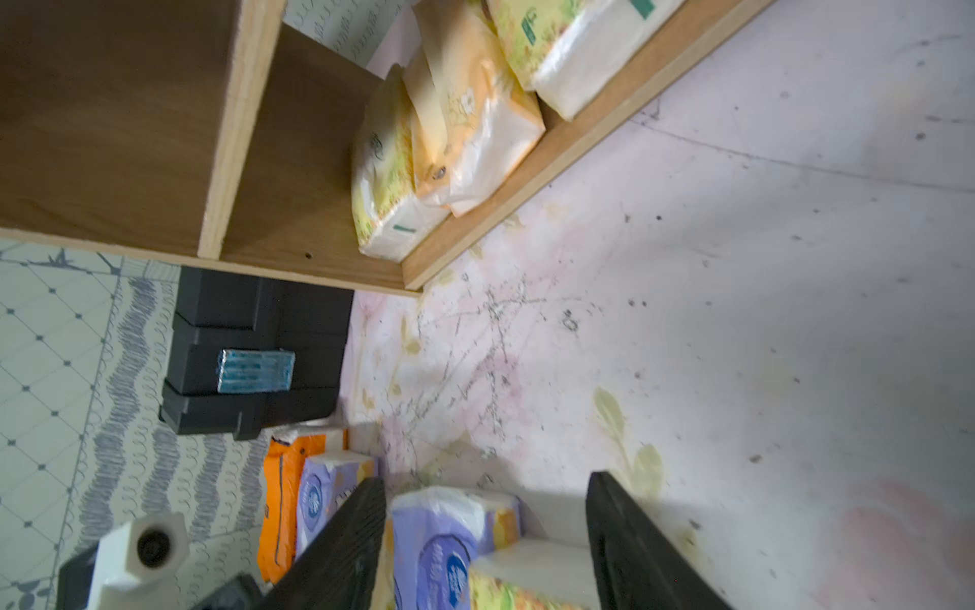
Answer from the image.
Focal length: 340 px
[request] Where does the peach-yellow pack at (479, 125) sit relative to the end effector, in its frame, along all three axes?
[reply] 0.4 centimeters left, 8.3 centimeters up and 14.4 centimeters forward.
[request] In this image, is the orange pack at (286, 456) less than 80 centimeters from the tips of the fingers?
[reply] Yes.
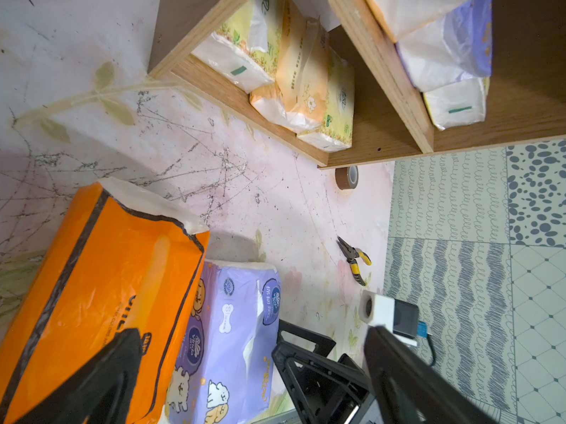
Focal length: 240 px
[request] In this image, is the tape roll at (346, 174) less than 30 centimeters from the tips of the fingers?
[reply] No.
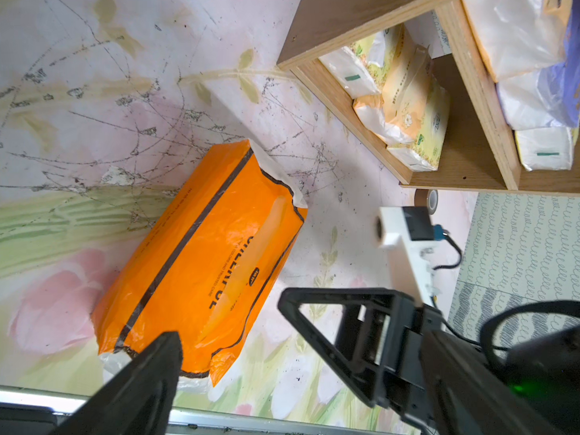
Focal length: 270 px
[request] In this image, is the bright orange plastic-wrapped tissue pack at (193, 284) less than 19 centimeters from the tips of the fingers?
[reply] Yes.
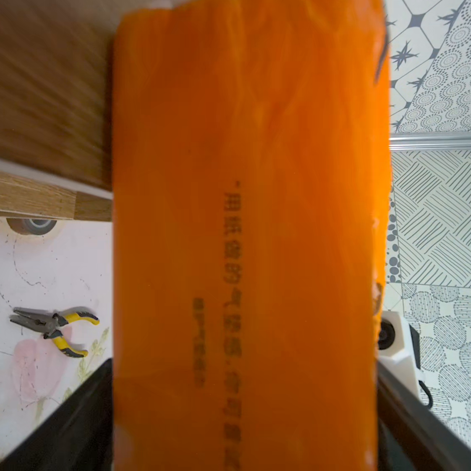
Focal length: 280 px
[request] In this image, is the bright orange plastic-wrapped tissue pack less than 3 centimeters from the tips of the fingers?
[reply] No.
